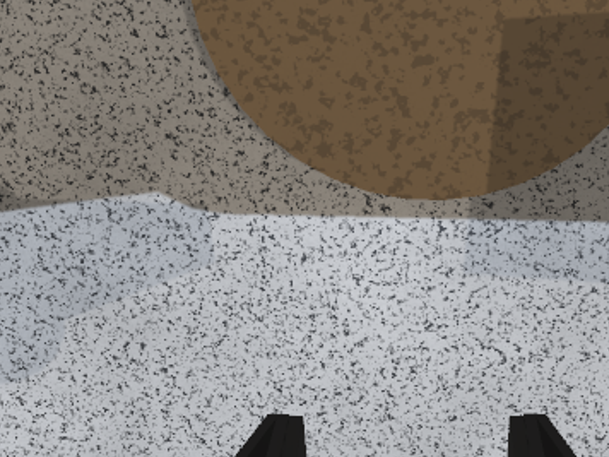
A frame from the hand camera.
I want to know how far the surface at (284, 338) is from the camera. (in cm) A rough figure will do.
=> About 23 cm.
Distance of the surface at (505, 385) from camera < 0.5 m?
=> yes
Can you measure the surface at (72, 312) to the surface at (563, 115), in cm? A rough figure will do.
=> Somewhere around 13 cm.
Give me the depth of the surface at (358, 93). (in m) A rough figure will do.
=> I'd estimate 0.19 m.
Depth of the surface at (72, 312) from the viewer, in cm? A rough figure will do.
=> Maybe 23 cm.
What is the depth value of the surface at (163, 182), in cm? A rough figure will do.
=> Depth: 21 cm.
